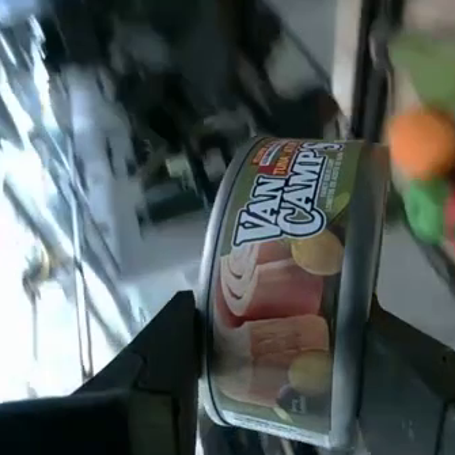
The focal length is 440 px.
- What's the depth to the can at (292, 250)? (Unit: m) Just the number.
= 0.090
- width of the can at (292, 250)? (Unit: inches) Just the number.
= 1.4
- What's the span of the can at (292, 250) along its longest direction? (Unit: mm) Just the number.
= 67
